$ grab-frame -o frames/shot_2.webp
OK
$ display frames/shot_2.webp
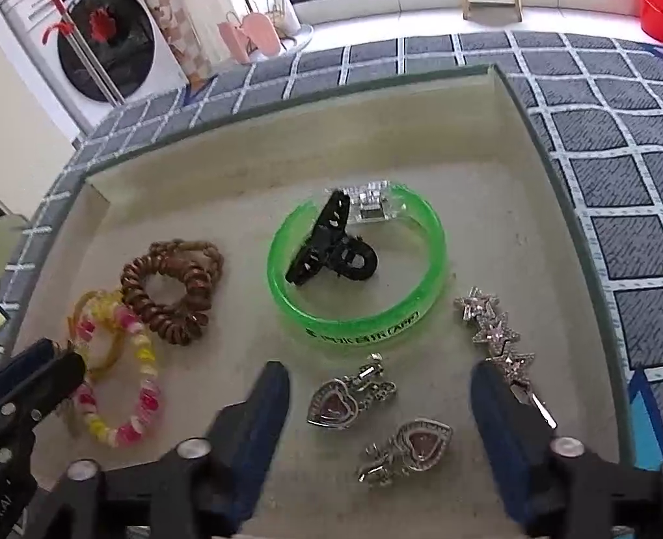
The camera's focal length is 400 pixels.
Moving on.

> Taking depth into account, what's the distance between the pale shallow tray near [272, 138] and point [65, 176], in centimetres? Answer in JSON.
{"estimate_cm": 27.9}
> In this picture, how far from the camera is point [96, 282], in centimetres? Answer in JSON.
{"estimate_cm": 22.7}
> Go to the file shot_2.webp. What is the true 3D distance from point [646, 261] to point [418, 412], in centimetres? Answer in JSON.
{"estimate_cm": 11.6}
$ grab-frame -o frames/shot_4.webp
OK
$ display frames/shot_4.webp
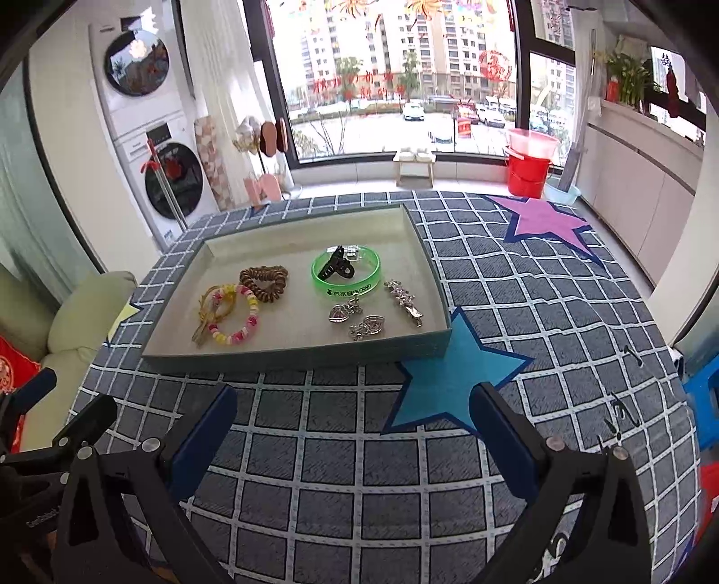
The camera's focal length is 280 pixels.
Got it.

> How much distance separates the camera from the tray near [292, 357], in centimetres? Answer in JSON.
{"estimate_cm": 20.8}
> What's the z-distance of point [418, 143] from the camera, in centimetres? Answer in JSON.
{"estimate_cm": 171.2}
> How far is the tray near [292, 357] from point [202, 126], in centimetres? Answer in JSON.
{"estimate_cm": 189.9}
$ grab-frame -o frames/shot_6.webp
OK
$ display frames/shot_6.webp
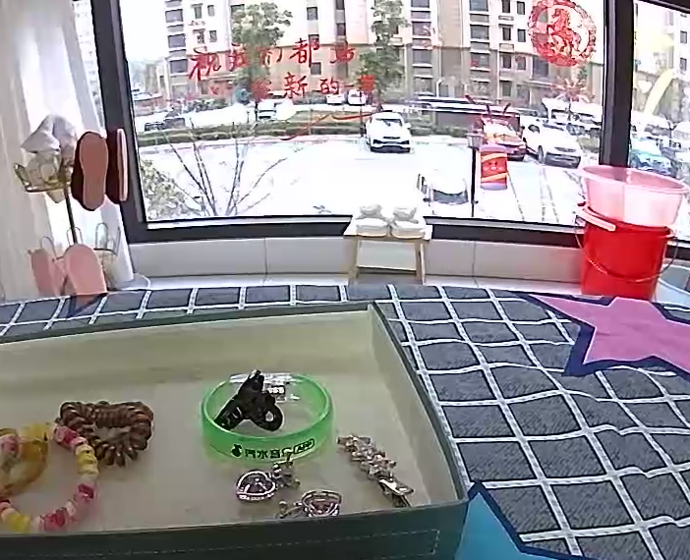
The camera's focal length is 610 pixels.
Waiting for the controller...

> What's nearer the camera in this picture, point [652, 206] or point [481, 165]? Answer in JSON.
{"estimate": "point [652, 206]"}
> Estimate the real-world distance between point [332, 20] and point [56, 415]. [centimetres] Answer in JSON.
{"estimate_cm": 188.7}
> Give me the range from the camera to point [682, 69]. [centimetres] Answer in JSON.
{"estimate_cm": 188.9}
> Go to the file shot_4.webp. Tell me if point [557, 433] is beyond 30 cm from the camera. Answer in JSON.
{"estimate": false}
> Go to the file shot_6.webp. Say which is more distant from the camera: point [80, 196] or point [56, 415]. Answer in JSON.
{"estimate": "point [80, 196]"}
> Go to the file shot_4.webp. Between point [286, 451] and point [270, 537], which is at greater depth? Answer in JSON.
{"estimate": "point [286, 451]"}
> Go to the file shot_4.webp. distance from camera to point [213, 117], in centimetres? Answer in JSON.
{"estimate_cm": 138.3}
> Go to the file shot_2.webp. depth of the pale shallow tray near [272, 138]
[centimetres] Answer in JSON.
{"estimate_cm": 21.8}
